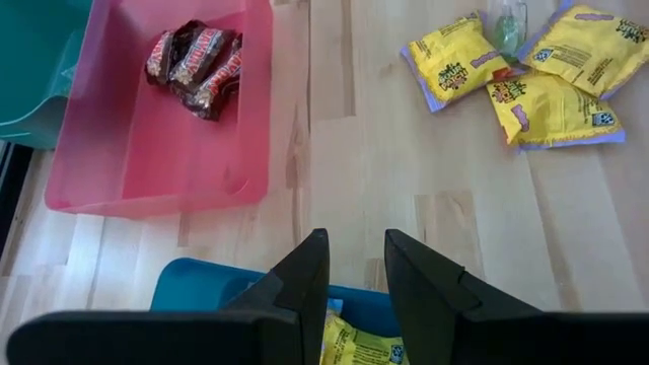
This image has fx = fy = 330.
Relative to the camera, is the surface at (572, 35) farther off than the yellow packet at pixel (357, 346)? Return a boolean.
True
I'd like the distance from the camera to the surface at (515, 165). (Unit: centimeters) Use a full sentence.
The camera sees the surface at (515, 165) at a depth of 24.9 centimeters.
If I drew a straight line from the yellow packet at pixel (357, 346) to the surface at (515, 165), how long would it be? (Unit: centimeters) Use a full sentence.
The real-world distance between the yellow packet at pixel (357, 346) and the surface at (515, 165) is approximately 17.7 centimeters.
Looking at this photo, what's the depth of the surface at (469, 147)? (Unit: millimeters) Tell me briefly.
The depth of the surface at (469, 147) is 263 millimeters.
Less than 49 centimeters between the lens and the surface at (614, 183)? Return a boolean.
True
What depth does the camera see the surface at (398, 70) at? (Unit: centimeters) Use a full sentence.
From where the picture was taken, the surface at (398, 70) is about 30.1 centimeters away.
